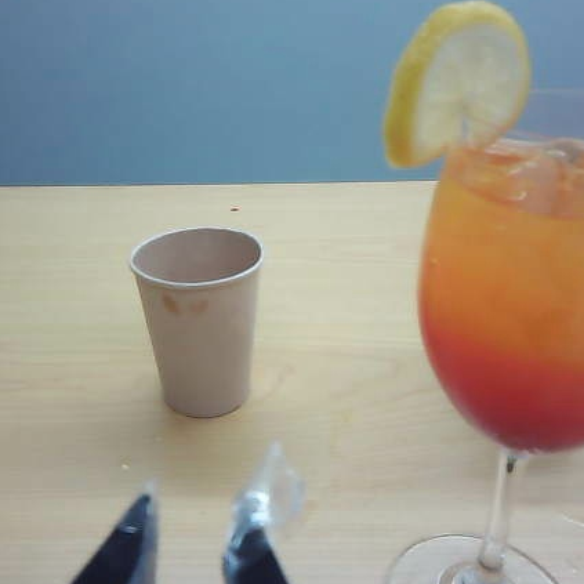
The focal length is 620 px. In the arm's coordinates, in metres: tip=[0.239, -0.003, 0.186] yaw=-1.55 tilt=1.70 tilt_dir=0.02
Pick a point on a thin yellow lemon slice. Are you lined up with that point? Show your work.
Thin yellow lemon slice: pixel (457, 82)
Where the gripper would land if lowered straight down: below the image
Error right in the image: about 0.065 m
Error up in the image: about 0.102 m
Image right, in the arm's axes = (cos(yaw), sin(yaw)) = (cos(-1.55), sin(-1.55)) = (0.021, -1.000)
Image up, in the arm's axes = (-sin(yaw), cos(yaw)) = (1.000, 0.021)
Move = error right * image right + error up * image up = 0.065 * (0.021, -1.000) + 0.102 * (1.000, 0.021) = (0.103, -0.063) m
Target = tip + move = (0.239, -0.003) + (0.103, -0.063) = (0.342, -0.066) m
Distance to move = sqrt(0.103^2 + (-0.063)^2) = 0.121 m
Lined up (within 0.02 m)? 0.121 >= 0.02, so no
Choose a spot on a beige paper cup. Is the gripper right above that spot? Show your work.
Beige paper cup: pixel (199, 318)
Where the gripper would land if lowered straight down: below the image
Error right in the image: about -0.024 m
Error up in the image: about 0.218 m
Image right, in the arm's axes = (cos(yaw), sin(yaw)) = (cos(-1.55), sin(-1.55)) = (0.021, -1.000)
Image up, in the arm's axes = (-sin(yaw), cos(yaw)) = (1.000, 0.021)
Move = error right * image right + error up * image up = -0.024 * (0.021, -1.000) + 0.218 * (1.000, 0.021) = (0.217, 0.029) m
Target = tip + move = (0.239, -0.003) + (0.217, 0.029) = (0.456, 0.026) m
Distance to move = sqrt(0.217^2 + 0.029^2) = 0.219 m
Lined up (within 0.02 m)? 0.219 >= 0.02, so no
